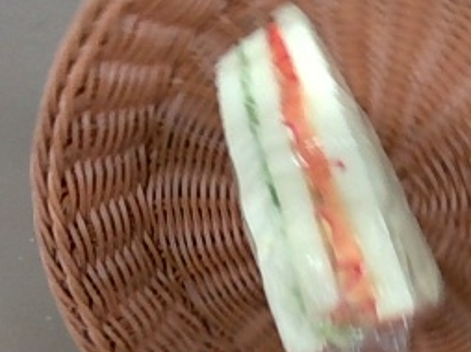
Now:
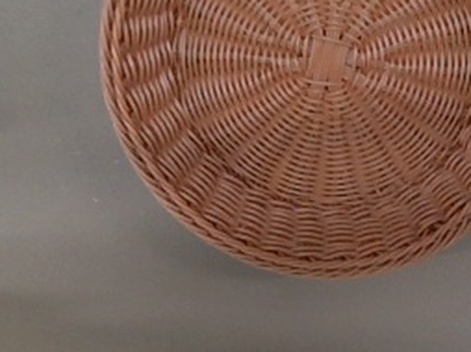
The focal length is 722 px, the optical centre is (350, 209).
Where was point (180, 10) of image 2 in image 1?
[184, 66]
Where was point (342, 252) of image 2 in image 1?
out of view
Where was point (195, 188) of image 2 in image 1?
[129, 321]
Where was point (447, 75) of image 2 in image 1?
out of view
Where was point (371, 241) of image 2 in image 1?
out of view
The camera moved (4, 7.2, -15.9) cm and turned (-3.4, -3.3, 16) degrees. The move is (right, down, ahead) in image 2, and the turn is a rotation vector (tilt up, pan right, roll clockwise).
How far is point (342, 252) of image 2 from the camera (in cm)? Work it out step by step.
Same point in image 1: out of view, so can't triangulate
Depth ≈ 51.2 cm
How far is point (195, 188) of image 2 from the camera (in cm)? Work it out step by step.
Same point in image 1: (129, 321)
Lens distortion: small
Without the rotation = (129, 321) rotated by (3.4, 3.3, -16) degrees = (207, 326)
Shift in y = 326 - 188 = 138 px
Pixels from centre = 326 - 209 = 117 px
Depth = (focal length · move down - pixels from centre · move ahead) / shift = (722 · 7.2 - 117 · (-15.9)) / 138 = (5198.4 - (-1860.3)) / 138 = 7058.7 / 138 = 51.1 cm
